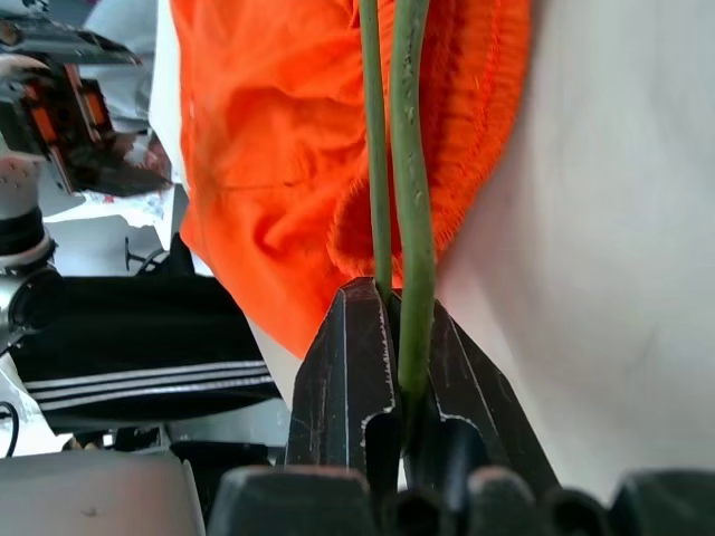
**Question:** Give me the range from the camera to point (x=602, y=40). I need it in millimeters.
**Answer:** 92 mm

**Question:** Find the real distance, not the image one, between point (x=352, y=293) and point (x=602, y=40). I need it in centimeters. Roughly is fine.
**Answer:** 8 cm

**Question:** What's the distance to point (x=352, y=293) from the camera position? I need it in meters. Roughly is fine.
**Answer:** 0.08 m

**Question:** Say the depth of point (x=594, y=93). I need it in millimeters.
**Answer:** 94 mm

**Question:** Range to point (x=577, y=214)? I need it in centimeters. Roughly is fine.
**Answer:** 10 cm

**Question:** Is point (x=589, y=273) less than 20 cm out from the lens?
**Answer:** yes

